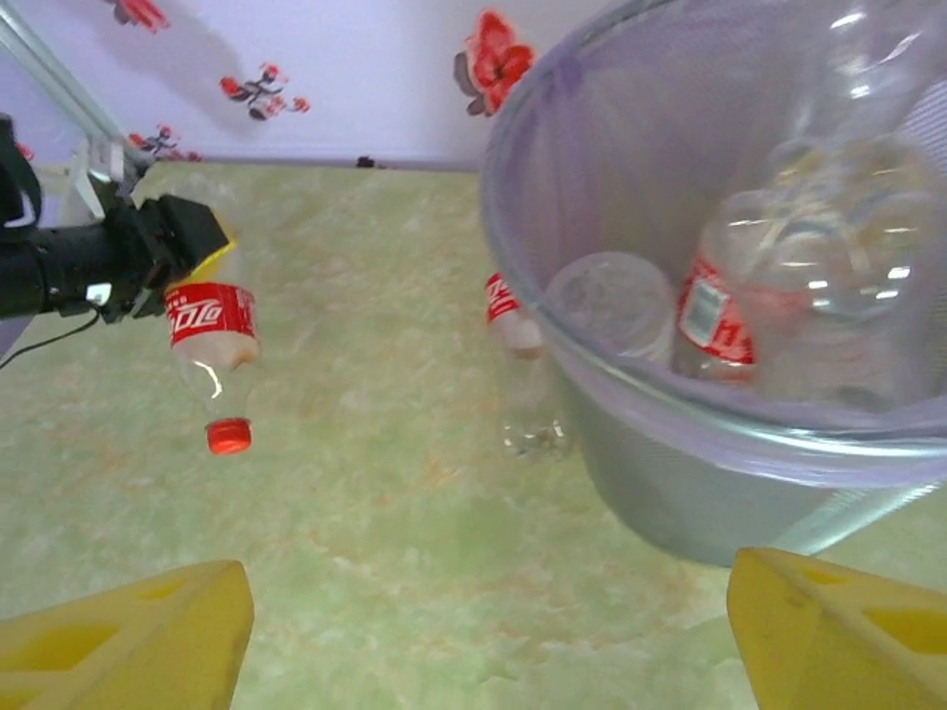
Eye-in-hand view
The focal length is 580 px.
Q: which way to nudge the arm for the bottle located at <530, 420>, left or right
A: right
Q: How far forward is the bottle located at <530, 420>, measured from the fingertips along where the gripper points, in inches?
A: 13.9
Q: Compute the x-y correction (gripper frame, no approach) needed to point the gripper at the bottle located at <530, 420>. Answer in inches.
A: right 1.7, down 7.2
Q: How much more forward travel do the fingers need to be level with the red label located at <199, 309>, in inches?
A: 13.3
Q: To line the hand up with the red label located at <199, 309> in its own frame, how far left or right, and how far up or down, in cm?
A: left 21.3, down 7.8
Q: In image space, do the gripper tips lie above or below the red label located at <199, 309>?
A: below
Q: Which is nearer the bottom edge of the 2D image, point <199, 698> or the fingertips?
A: point <199, 698>
